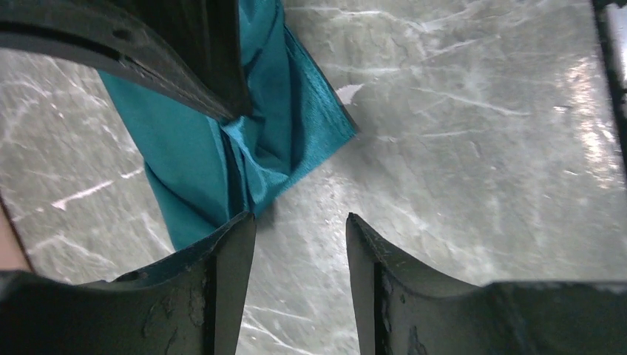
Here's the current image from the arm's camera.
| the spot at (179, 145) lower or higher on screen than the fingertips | higher |
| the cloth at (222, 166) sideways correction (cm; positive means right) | -5.4 |
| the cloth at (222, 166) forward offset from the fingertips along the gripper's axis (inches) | 2.3 |
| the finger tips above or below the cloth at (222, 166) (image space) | below |
